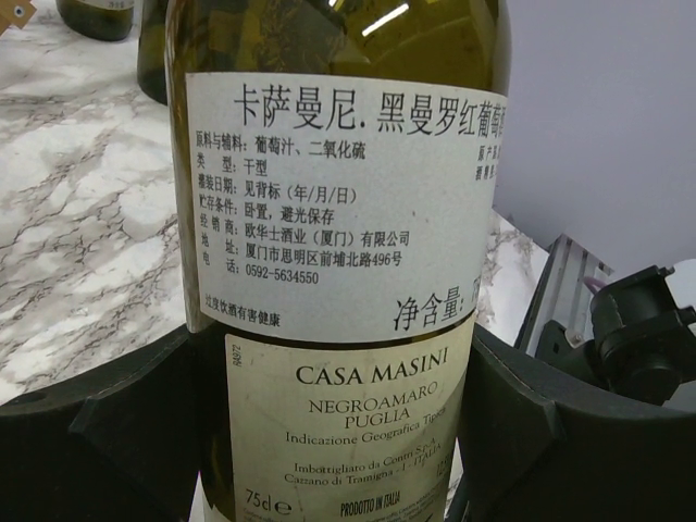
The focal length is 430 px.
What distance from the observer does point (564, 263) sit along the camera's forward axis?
0.602m

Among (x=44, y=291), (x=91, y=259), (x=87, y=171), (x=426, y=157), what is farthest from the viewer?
(x=87, y=171)

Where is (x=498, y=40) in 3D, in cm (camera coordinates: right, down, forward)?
(2.7, -4.1, 7.7)

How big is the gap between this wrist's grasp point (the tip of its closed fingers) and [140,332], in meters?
0.194

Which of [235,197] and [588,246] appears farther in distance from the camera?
[588,246]

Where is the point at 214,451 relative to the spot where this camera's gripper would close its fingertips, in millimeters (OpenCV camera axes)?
(-25, 24, -51)

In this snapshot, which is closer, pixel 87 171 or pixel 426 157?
pixel 426 157

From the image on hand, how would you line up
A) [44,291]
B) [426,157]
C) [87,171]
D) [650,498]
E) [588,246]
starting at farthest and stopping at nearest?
[588,246], [87,171], [44,291], [426,157], [650,498]

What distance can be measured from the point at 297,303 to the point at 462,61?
5.0 cm

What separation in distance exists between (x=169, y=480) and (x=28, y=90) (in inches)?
16.83

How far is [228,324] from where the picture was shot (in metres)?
0.082

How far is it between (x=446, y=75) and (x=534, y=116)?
0.591m

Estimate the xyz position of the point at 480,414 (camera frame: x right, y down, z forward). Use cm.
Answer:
(3.1, 3.6, 10.3)

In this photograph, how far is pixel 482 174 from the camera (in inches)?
3.20

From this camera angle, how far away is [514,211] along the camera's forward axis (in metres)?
0.661

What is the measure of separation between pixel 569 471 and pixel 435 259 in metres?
0.039

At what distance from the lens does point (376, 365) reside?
8.1cm

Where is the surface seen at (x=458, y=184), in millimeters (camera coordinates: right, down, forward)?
(19, -15, 77)

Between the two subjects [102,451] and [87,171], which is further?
[87,171]

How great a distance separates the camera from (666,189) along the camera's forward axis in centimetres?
54.7

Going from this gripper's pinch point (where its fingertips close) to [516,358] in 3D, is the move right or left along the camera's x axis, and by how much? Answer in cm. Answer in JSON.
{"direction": "right", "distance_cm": 4.5}

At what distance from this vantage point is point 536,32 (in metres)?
0.532

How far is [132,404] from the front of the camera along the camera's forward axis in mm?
84

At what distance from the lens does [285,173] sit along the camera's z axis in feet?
0.225

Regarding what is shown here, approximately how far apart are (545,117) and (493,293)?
0.882 feet

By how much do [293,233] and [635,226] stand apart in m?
0.657

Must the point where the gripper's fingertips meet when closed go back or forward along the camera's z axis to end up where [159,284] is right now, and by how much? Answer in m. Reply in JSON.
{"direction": "forward", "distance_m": 0.165}
